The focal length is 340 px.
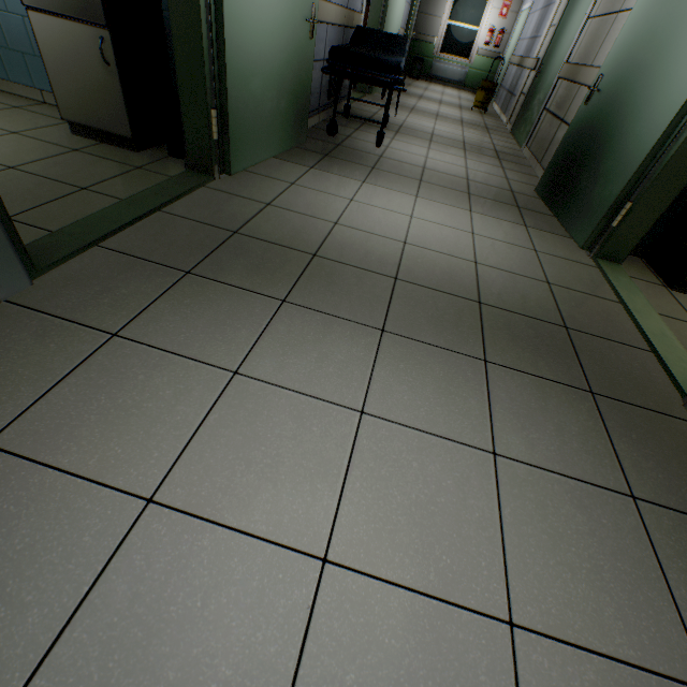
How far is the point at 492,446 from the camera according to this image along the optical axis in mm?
1270

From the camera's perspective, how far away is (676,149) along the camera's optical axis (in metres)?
2.20

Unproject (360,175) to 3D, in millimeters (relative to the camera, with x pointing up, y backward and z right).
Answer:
(1596, -3264, 158)

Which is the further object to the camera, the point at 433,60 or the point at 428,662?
the point at 433,60

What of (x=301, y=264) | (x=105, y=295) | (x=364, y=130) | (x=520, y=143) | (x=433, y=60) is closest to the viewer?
(x=105, y=295)

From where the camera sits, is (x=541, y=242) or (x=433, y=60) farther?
(x=433, y=60)

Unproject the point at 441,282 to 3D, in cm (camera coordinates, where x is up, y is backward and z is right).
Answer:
(37, -207, 59)

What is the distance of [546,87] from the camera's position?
532cm

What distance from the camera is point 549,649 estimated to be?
2.80 ft

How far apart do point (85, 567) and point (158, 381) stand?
22.3 inches

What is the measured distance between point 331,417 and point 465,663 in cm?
73

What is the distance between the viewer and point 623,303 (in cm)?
226

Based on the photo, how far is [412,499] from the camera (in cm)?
107

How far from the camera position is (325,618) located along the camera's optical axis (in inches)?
32.3

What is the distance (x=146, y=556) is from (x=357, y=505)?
560 millimetres

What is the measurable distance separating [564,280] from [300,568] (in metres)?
2.45

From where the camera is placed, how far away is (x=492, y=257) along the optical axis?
2463mm

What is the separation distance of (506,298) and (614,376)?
67 centimetres

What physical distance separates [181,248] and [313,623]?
5.76ft

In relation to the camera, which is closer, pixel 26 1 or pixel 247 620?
pixel 247 620

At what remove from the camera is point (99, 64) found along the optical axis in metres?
2.33

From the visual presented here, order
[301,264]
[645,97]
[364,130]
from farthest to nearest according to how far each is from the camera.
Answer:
[364,130], [645,97], [301,264]

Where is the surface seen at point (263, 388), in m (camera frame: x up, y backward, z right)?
(-0.17, -1.28, -0.30)
